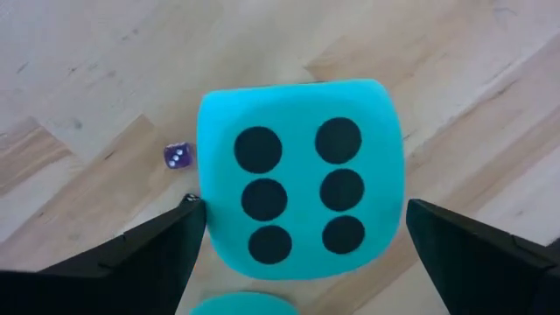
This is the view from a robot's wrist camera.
Which is further off, the teal die at [299, 178] or point [217, 66]? Tell me briefly. Answer: Farther: point [217, 66]
What's the camera depth reading for point [500, 205]? Tell me briefly. Answer: About 211 millimeters from the camera.
I need to know if point [204, 294] is closer than 89 millimeters to the camera. Answer: No
Is point [486, 249] nearer to the point the photo was taken from than point [157, 89]? Answer: Yes
Would point [351, 92] be more than 80 millimeters from the camera in this shot? Answer: Yes
